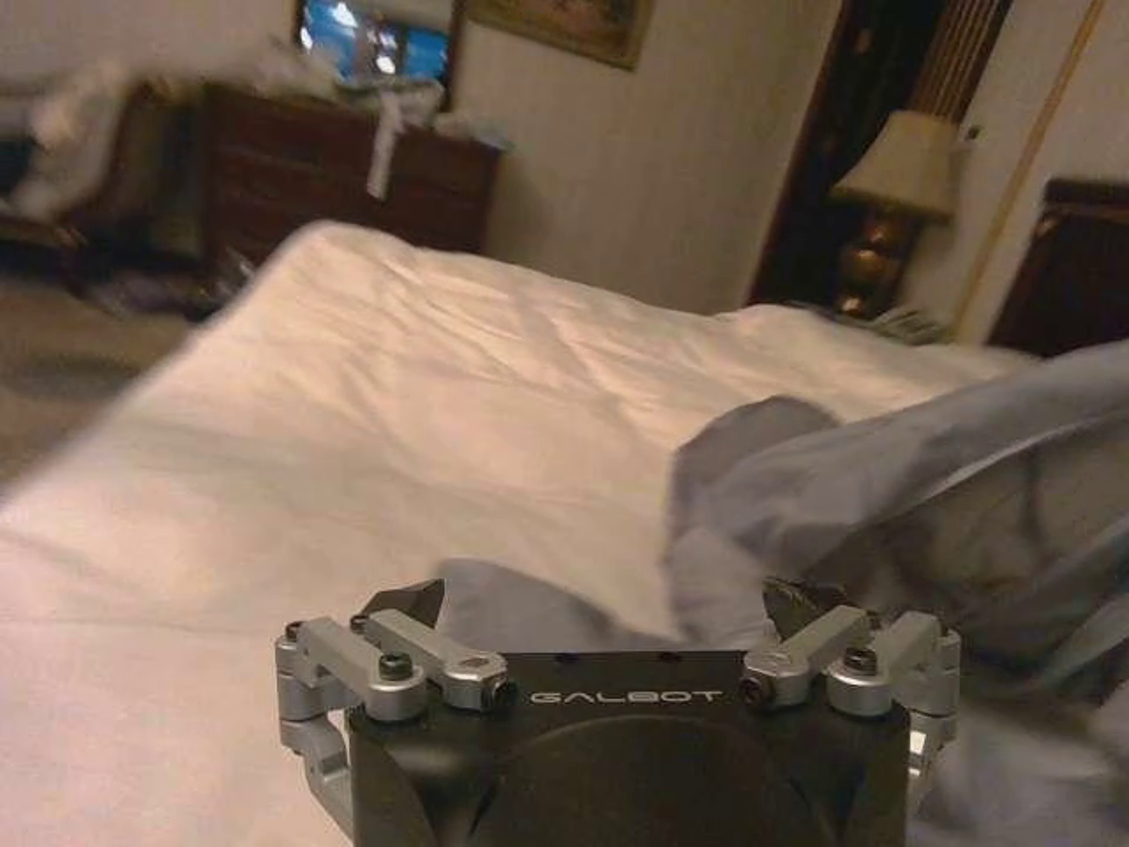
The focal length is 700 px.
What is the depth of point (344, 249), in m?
1.382
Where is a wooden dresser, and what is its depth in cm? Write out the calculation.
Position in the image: (288, 163)
Endpoints: (205, 175), (493, 180)
Span in the image = √((493 − 205)² + (180 − 175)²) = 288 px
Actual span ≈ 117.2 cm
Depth = focal length × actual span ÷ span in the image = 700 × 117.2 ÷ 288 = 284.9 cm
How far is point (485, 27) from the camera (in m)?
3.233
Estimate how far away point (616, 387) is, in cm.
97.3
